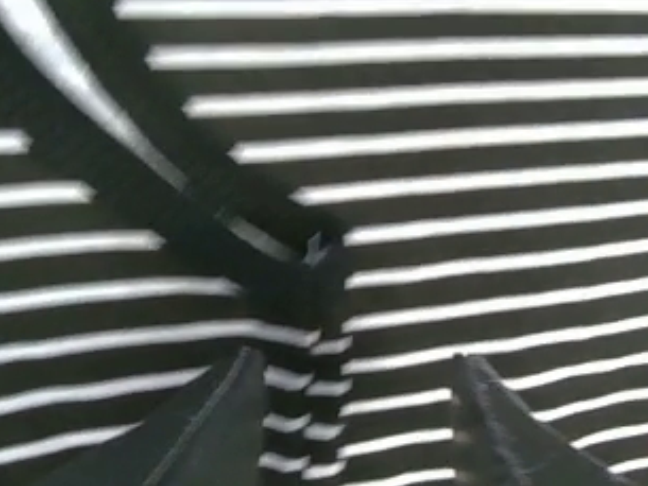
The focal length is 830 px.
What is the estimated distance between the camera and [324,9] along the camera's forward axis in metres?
0.167

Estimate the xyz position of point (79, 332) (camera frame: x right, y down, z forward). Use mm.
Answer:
(-47, 17, 164)

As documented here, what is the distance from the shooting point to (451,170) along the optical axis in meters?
0.179

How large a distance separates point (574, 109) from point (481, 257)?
0.132 feet

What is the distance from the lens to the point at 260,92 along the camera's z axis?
0.545 ft

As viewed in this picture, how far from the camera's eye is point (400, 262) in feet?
0.587

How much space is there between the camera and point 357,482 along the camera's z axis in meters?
0.184

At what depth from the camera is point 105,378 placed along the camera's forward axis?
0.167 meters

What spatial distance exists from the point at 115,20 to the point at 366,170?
0.057 m

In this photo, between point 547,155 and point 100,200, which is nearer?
point 100,200

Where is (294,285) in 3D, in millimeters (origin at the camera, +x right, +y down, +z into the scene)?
(-6, 9, 174)

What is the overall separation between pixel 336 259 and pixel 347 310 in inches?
0.45

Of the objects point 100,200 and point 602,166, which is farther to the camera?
point 602,166

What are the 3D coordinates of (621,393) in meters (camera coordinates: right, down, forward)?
(0.073, 0.037, 0.199)

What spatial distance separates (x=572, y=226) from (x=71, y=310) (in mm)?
110

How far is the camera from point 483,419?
0.346 feet

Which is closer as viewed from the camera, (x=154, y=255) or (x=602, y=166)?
(x=154, y=255)

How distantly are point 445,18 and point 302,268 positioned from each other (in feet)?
0.199

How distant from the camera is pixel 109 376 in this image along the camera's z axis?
0.167 meters

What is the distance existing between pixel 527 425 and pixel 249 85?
92mm

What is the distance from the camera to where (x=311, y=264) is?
174mm
